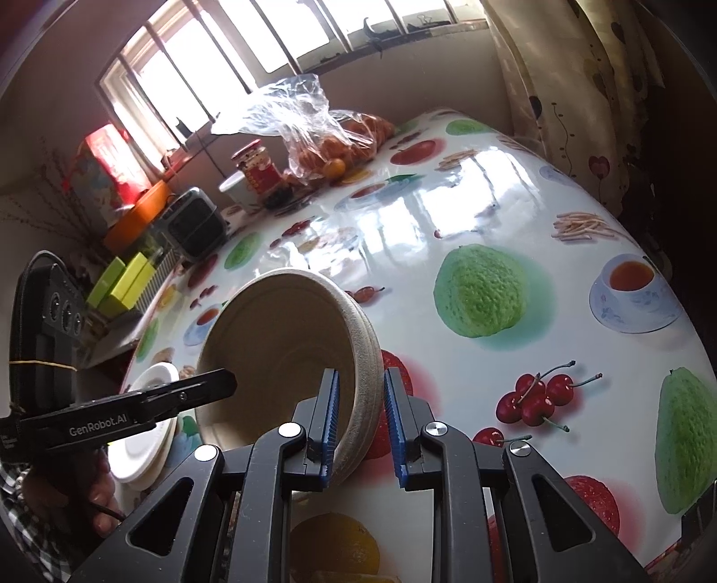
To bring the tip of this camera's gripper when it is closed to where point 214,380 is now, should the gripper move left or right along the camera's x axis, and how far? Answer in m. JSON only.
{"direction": "left", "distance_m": 0.089}

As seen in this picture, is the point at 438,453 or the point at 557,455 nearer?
the point at 438,453

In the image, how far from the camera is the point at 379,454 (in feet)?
0.489

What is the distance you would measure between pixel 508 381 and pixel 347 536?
0.436 ft

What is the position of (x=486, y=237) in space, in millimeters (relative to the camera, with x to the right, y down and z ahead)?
(113, -59, 217)

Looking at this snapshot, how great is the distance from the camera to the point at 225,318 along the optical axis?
6.82 inches

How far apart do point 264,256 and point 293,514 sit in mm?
329

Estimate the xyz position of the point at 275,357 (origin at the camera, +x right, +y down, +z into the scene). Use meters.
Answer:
(-0.058, 0.037, 0.186)

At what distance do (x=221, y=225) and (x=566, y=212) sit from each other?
0.582 metres

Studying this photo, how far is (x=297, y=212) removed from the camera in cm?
42.5

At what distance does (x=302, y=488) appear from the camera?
0.210ft

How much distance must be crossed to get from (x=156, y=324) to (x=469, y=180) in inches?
22.89

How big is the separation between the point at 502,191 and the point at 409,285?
5.87 inches

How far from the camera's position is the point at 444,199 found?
279 millimetres

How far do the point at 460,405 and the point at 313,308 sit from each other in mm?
107

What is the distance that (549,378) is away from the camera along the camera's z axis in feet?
0.420

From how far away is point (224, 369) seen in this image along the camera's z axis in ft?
0.519

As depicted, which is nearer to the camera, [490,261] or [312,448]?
[312,448]

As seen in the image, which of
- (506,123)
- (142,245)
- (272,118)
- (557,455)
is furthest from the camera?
(142,245)

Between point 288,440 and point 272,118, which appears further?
point 272,118

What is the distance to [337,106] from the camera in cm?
54.7

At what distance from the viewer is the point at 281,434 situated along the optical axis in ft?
0.248

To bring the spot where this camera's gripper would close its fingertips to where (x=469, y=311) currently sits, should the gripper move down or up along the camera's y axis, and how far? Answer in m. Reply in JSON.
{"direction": "up", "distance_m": 0.032}

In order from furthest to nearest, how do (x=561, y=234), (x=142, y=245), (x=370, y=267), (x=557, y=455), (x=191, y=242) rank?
(x=142, y=245) → (x=191, y=242) → (x=370, y=267) → (x=561, y=234) → (x=557, y=455)

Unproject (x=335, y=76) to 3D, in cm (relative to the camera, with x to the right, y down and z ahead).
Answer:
(-5.2, -54.5, 49.3)

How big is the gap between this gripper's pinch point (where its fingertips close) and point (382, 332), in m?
0.081

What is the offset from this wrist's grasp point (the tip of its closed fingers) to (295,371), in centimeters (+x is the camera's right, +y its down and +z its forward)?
(-4.4, 0.9, 5.3)
